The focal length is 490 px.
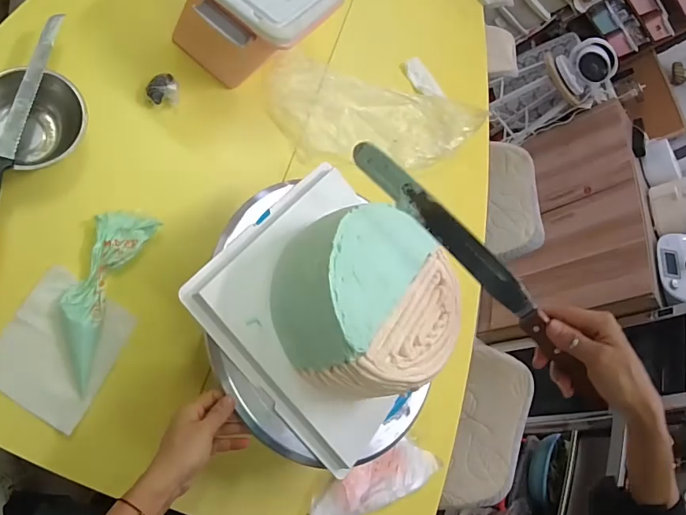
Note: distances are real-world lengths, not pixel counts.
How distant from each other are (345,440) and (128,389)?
0.251 m

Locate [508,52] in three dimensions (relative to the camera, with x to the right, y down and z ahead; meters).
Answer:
(0.615, -0.713, 1.540)

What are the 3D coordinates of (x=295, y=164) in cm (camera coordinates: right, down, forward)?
(-7.3, -14.9, 76.8)

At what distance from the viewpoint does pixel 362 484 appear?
0.651 meters

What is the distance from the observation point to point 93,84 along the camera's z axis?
1.873ft

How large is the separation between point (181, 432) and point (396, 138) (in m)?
0.715

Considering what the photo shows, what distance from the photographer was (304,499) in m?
0.597

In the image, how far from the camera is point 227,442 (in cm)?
46.1

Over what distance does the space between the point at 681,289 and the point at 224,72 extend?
5.975 feet

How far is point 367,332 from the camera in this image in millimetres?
438

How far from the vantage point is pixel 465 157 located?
1.112 metres

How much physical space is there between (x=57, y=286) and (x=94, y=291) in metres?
0.045

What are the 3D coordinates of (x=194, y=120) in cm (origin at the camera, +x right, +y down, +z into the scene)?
(-20.8, -20.1, 66.1)

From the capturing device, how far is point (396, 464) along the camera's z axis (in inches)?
27.59

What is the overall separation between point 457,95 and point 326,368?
3.100 ft

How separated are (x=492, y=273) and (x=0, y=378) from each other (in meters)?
0.496

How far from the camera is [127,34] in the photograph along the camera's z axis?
620 mm

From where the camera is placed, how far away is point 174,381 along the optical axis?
53.2 cm
